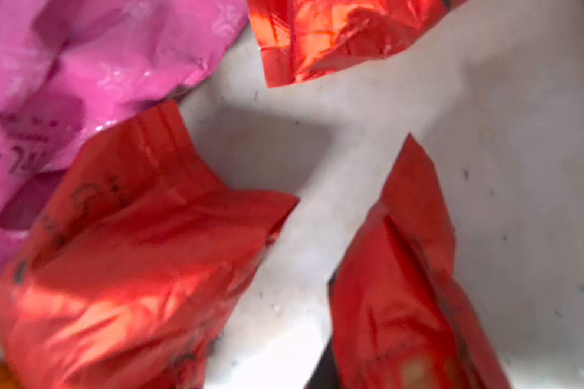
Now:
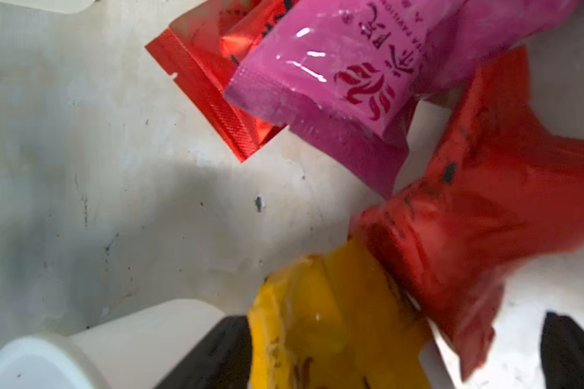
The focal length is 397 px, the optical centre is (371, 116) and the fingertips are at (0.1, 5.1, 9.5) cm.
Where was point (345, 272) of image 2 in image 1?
out of view
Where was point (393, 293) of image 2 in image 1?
out of view
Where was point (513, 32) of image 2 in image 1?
[149, 90]
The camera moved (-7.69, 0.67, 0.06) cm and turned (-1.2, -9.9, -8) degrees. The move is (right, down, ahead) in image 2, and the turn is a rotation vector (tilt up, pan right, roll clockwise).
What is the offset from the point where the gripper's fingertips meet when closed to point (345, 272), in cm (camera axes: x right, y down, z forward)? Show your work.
Same point in image 1: out of view, so can't triangulate
Depth: about 9.8 cm
Right of the camera: about -0.7 cm
Down from the camera: about 3.6 cm
From the fingertips = (right, down, depth) - fingertips = (-0.7, 3.6, 9.8) - (0.1, 5.1, 9.5) = (-0.8, -1.5, 0.3) cm
Would closing now pinch that exact spot? maybe
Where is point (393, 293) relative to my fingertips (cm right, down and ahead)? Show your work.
Same point in image 1: out of view, so can't triangulate
Depth: about 10.2 cm
Right of the camera: about 0.6 cm
Down from the camera: about 4.3 cm
From the fingertips = (right, down, depth) - fingertips = (0.6, 4.3, 10.2) - (0.1, 5.1, 9.5) = (0.5, -0.8, 0.7) cm
Would closing now pinch that exact spot? maybe
